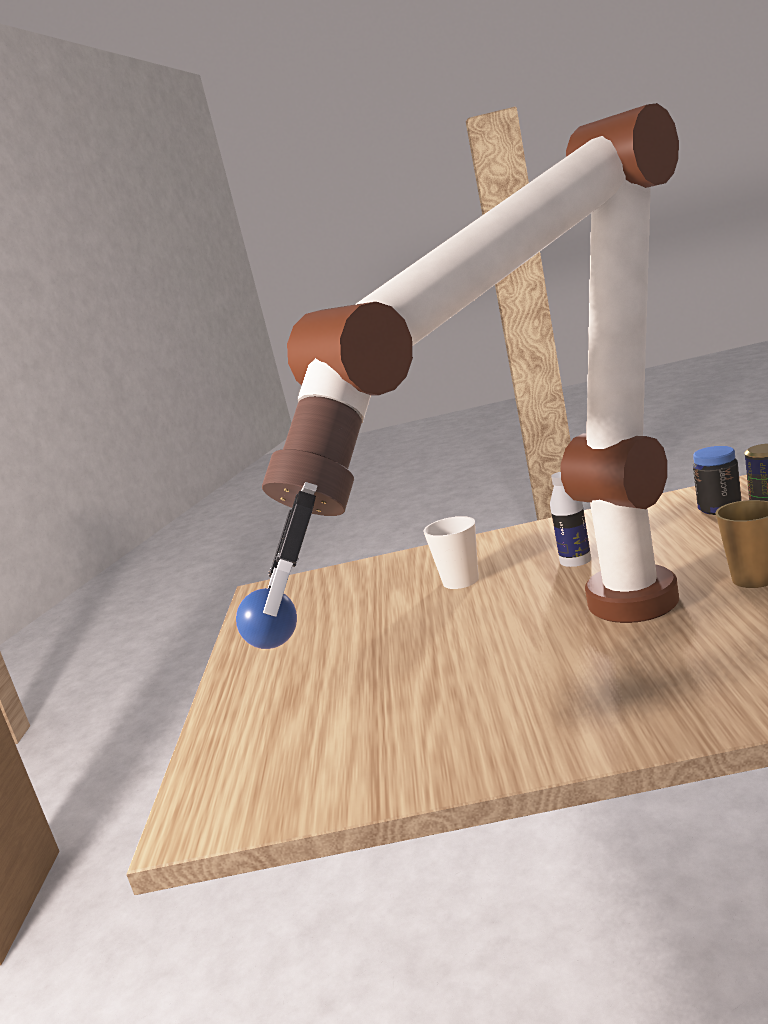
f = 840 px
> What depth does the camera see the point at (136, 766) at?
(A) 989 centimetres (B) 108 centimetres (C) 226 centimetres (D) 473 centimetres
C
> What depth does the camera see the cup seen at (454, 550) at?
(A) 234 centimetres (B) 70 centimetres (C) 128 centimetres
C
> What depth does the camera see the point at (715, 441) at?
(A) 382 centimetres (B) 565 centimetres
A
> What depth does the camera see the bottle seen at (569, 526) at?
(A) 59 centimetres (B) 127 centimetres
B
